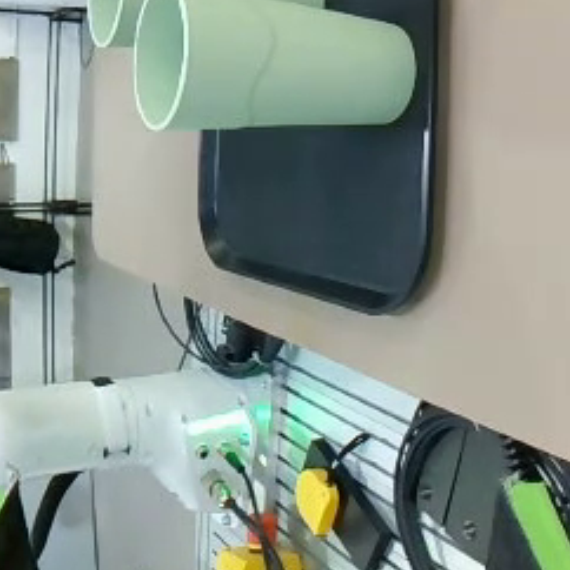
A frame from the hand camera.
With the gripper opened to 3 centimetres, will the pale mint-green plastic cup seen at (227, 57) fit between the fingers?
no
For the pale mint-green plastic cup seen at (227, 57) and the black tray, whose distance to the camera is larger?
the black tray
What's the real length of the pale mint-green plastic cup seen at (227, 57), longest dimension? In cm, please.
17.2 centimetres
